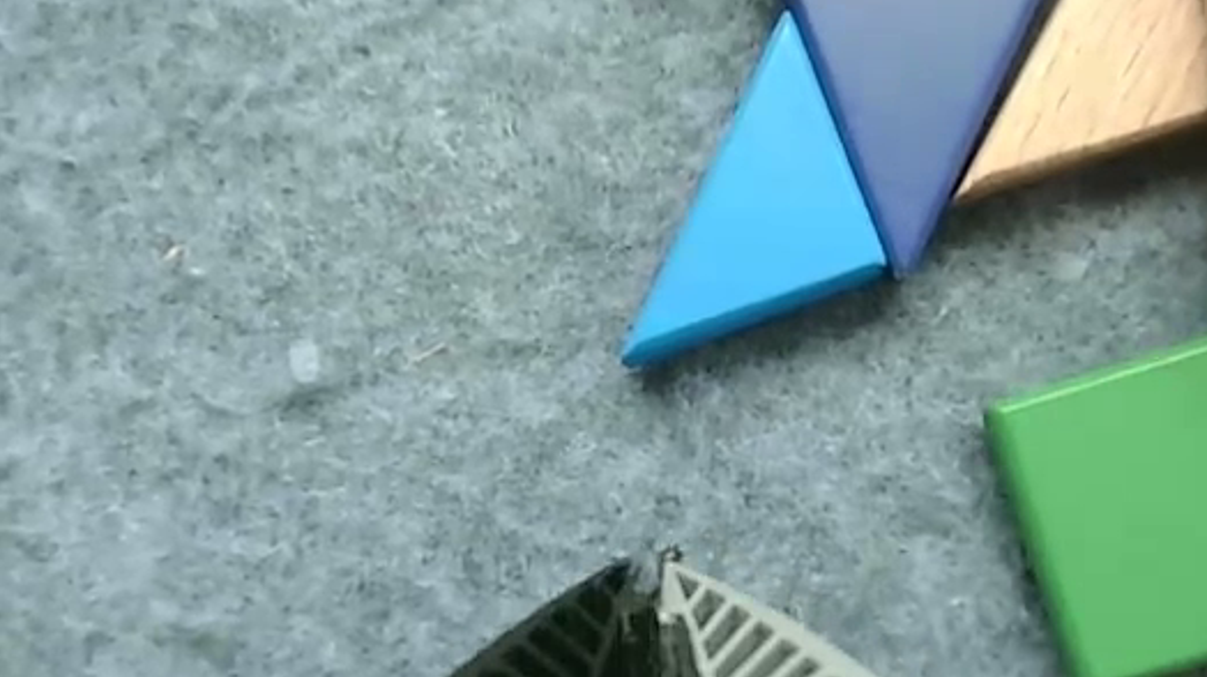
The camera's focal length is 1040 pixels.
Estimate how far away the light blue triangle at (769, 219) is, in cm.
12.5
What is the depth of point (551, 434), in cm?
13.6
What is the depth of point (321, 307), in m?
0.140
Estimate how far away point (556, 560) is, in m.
0.135
